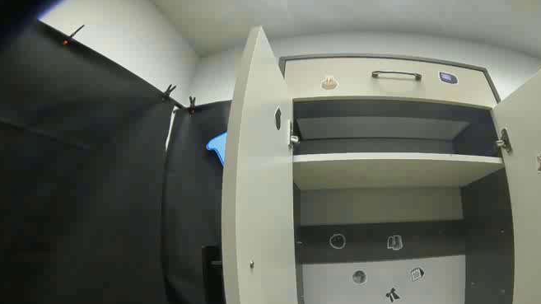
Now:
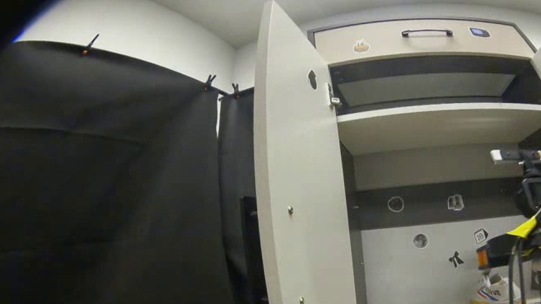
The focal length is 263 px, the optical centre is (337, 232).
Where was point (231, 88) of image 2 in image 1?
[188, 101]
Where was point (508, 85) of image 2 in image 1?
[461, 130]
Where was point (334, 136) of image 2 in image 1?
[289, 174]
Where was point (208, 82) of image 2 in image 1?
[167, 93]
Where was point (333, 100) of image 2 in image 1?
[292, 139]
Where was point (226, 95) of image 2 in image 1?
[182, 108]
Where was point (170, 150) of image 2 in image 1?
[119, 161]
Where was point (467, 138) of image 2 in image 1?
[411, 181]
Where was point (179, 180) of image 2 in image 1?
[124, 194]
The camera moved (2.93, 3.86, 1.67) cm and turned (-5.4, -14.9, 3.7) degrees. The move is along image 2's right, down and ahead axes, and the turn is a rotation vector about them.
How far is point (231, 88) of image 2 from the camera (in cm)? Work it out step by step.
Same point in image 1: (188, 101)
Lens distortion: too large to triangulate
Depth by eye ≈ 110.5 cm
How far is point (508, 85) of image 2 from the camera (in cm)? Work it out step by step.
Same point in image 1: (461, 130)
Lens distortion: too large to triangulate
Depth by eye ≈ 51.4 cm
